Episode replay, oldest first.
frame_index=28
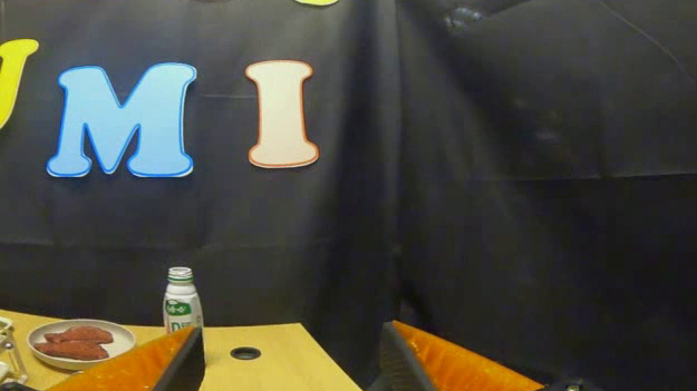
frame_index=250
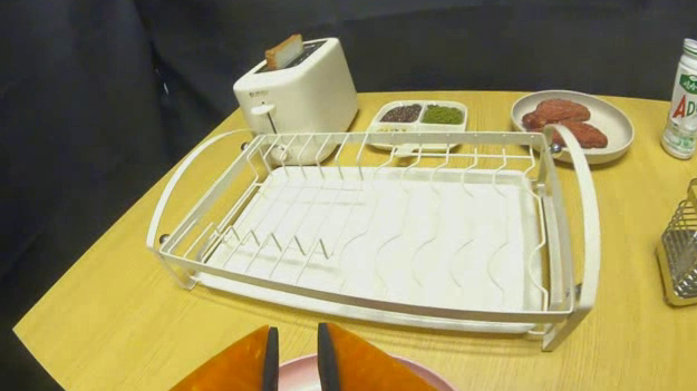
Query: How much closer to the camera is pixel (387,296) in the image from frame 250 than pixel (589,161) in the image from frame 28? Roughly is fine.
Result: 16 cm
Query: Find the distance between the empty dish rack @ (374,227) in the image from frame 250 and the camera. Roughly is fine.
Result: approximately 42 cm
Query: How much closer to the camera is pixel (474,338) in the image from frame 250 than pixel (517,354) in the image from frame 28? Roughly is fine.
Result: 29 cm
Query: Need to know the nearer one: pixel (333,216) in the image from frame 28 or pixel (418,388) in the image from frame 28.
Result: pixel (418,388) in the image from frame 28
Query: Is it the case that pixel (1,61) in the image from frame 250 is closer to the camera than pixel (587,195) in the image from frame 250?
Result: no
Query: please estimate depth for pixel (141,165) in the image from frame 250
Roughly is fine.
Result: approximately 89 cm
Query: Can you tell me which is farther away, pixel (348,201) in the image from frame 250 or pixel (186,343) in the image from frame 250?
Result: pixel (348,201) in the image from frame 250
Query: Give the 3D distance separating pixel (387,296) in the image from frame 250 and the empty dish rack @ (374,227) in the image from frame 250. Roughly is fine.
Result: approximately 11 cm
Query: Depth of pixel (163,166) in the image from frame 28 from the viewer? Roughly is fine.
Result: approximately 72 cm
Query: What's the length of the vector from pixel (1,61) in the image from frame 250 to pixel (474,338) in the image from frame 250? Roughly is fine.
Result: approximately 100 cm
